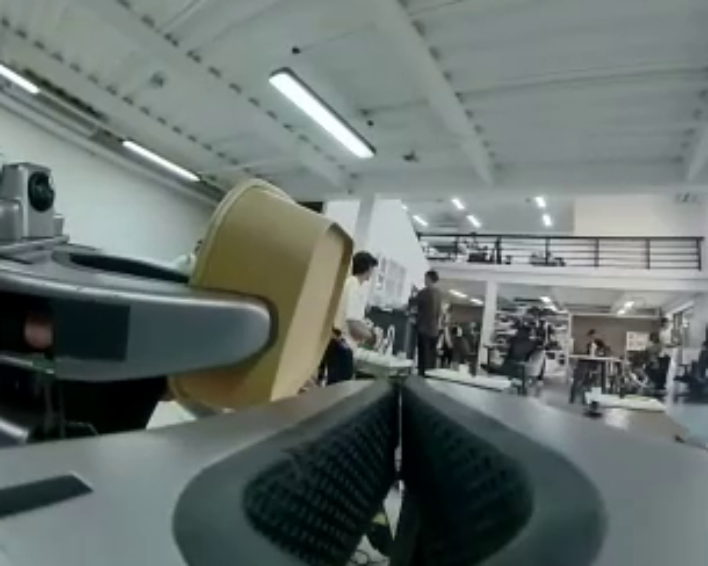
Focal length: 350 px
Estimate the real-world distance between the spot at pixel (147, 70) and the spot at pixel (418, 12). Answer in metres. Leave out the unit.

2.88

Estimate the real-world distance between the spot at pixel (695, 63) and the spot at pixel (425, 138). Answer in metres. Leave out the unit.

2.41

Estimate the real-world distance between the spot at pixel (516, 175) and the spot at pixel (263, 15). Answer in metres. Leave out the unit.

2.87

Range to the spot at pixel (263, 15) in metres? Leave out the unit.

2.00

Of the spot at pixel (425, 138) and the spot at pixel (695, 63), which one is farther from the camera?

spot at pixel (425, 138)

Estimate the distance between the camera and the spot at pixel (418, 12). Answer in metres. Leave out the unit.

1.72

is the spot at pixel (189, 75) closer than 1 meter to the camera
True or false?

false

